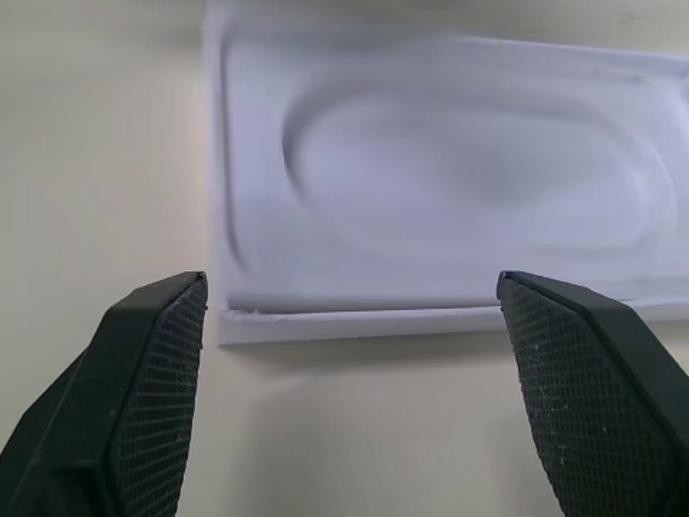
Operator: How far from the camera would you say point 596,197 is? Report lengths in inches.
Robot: 7.7 in or so.
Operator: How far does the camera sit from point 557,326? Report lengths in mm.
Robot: 83 mm from the camera.
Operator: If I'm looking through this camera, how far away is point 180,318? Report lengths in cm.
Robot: About 7.9 cm.
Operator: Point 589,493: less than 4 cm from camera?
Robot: nope
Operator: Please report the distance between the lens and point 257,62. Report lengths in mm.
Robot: Somewhere near 177 mm.
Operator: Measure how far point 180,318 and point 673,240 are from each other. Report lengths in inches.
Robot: About 6.9 in, straight-line.
